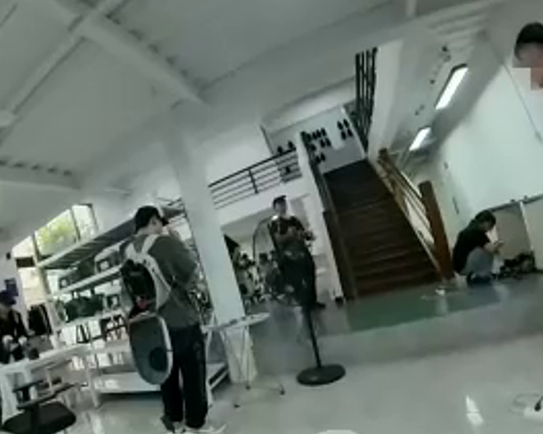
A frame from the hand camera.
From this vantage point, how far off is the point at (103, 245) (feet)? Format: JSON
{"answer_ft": 10.8}
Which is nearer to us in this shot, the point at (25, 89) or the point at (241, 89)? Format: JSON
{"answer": "point at (25, 89)"}
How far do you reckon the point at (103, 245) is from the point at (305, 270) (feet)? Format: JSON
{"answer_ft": 7.4}
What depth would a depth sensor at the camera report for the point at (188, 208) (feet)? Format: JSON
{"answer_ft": 10.5}
